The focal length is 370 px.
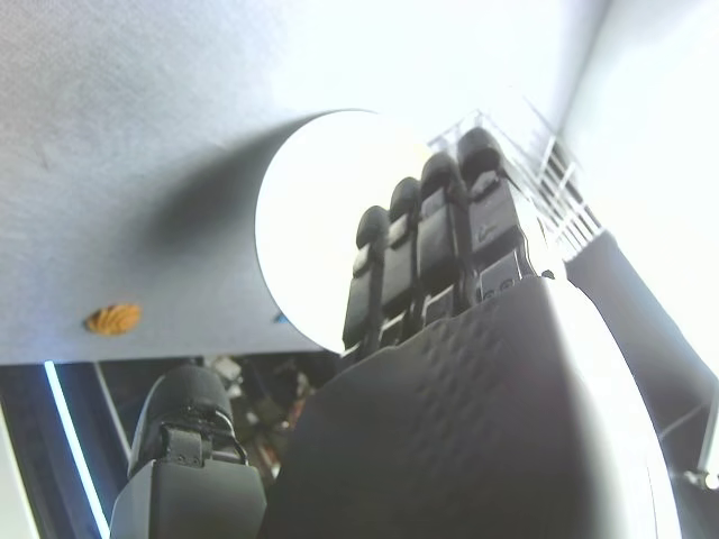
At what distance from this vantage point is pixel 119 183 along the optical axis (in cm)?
21.8

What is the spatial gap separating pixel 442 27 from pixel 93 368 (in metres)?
0.686

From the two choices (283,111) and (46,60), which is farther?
(283,111)

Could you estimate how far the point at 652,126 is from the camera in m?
0.393

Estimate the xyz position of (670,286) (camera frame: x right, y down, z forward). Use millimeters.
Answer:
(427, 0, 550)

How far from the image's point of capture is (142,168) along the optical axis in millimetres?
218

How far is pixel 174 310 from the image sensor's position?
1.256 feet

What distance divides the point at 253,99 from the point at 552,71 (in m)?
0.322

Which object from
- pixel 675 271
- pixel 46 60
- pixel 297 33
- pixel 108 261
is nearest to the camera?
pixel 46 60

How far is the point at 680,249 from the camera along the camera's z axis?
1.593 ft

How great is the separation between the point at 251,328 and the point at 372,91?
1.293 feet

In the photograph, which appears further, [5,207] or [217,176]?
[217,176]

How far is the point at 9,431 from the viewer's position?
461 millimetres

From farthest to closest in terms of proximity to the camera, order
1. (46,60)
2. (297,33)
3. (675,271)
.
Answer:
(675,271)
(297,33)
(46,60)

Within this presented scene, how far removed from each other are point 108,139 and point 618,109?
48.0 centimetres

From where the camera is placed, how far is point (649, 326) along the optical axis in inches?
24.39

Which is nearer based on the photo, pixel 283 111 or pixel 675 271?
pixel 283 111

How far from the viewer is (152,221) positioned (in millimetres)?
259

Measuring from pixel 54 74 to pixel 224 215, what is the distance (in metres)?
0.148

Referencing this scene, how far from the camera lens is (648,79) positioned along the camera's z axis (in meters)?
0.358

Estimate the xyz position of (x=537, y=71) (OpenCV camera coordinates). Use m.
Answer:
(0.152, -0.215, 0.367)

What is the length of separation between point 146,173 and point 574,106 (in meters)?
0.480

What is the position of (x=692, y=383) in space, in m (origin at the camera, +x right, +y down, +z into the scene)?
(0.489, 0.154, 0.579)
